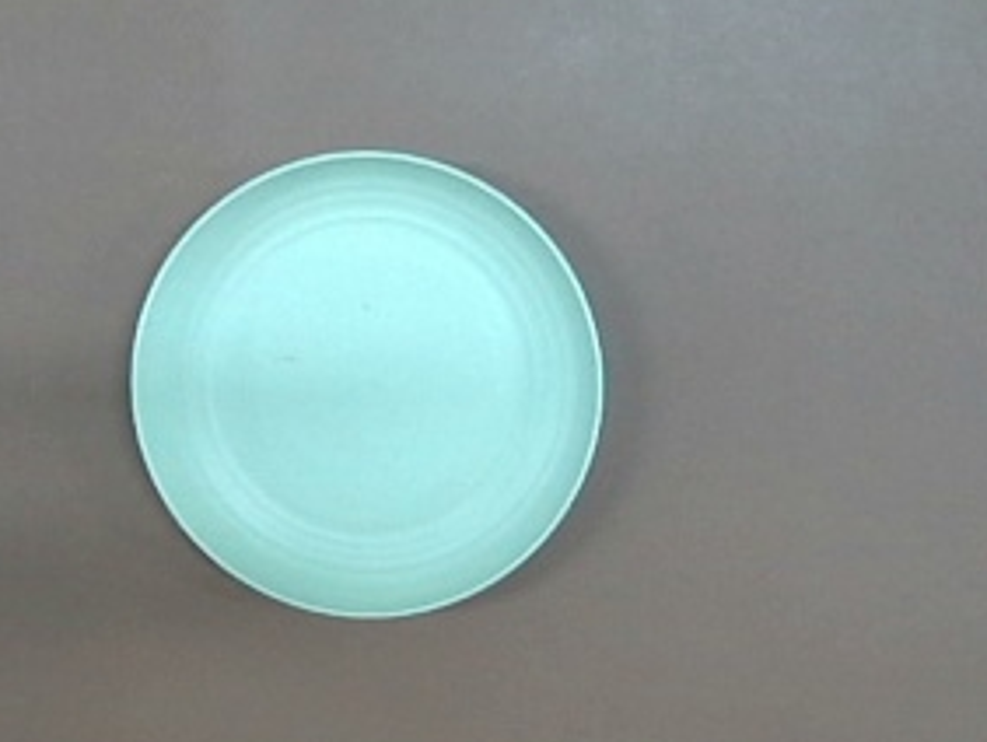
Q1. Looking at the round pale green shallow plate, how wide is it?
A1. 8.8 inches.

Q2. Give me the range from the camera to the round pale green shallow plate.
A2. 25.9 inches.

